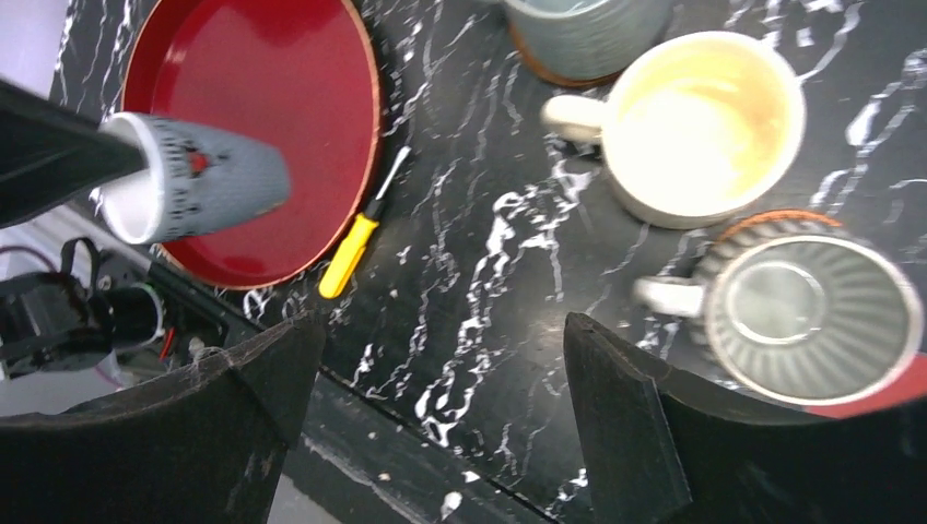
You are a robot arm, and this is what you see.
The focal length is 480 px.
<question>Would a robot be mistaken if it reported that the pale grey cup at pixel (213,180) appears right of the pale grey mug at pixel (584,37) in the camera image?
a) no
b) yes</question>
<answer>b)</answer>
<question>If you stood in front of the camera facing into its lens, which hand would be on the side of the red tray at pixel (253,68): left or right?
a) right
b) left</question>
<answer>a)</answer>
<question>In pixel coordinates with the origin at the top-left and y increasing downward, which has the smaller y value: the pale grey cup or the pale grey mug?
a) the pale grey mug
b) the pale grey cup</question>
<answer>a)</answer>
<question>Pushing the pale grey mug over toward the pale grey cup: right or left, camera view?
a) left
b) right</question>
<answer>a)</answer>
